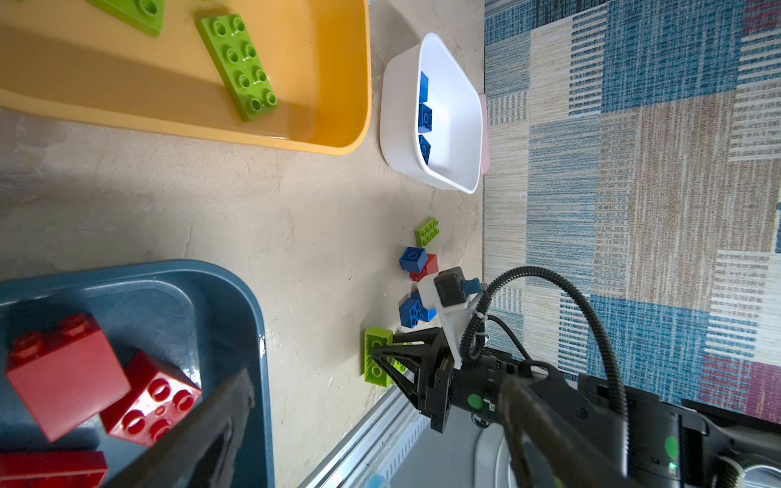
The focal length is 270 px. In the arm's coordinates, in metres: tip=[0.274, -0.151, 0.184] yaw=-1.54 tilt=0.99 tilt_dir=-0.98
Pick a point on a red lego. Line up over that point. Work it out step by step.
Red lego: at (63, 371)
Spot straight below the gripper: (206, 315)
Error right in the image ≈ -0.065 m
Error up in the image ≈ -0.009 m
Image right, in the arm's axes = (cos(yaw), sin(yaw)) = (cos(-1.54), sin(-1.54)) = (0.031, -1.000)
Image up, in the arm's axes = (-sin(yaw), cos(yaw)) = (1.000, 0.031)
Move = error right · image right + error up · image up = -0.065 · (0.031, -1.000) + (-0.009) · (1.000, 0.031) = (-0.011, 0.065) m
Target = tip + move = (0.274, -0.151) + (-0.011, 0.065) = (0.263, -0.086) m
Distance to move = √((-0.011)² + 0.065²) = 0.066 m
Already lined up (within 0.02 m)? 0.066 ≥ 0.02, so no
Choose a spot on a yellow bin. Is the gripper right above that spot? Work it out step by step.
Yellow bin: at (85, 68)
Spot straight below the gripper: (206, 315)
Error right in the image ≈ -0.056 m
Error up in the image ≈ 0.136 m
Image right, in the arm's axes = (cos(yaw), sin(yaw)) = (cos(-1.54), sin(-1.54)) = (0.031, -1.000)
Image up, in the arm's axes = (-sin(yaw), cos(yaw)) = (1.000, 0.031)
Move = error right · image right + error up · image up = -0.056 · (0.031, -1.000) + 0.136 · (1.000, 0.031) = (0.134, 0.060) m
Target = tip + move = (0.274, -0.151) + (0.134, 0.060) = (0.408, -0.091) m
Distance to move = √(0.134² + 0.060²) = 0.147 m
Lined up (within 0.02 m)? 0.147 ≥ 0.02, so no
